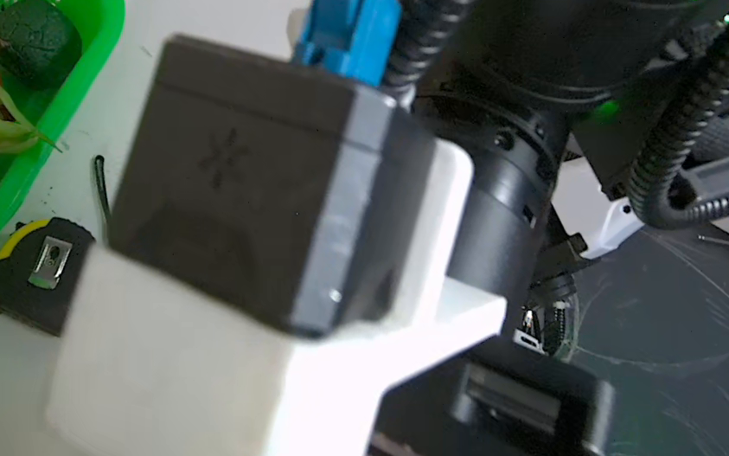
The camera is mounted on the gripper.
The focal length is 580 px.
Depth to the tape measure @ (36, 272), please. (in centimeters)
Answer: Approximately 39.1 cm.
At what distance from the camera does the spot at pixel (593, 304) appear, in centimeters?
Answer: It's 62.2 cm away.
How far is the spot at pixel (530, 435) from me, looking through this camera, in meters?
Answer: Close to 0.135 m.
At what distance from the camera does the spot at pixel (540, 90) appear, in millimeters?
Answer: The depth is 150 mm.
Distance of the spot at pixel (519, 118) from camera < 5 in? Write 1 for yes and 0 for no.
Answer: 0
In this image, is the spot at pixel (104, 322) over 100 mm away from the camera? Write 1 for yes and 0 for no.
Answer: 0
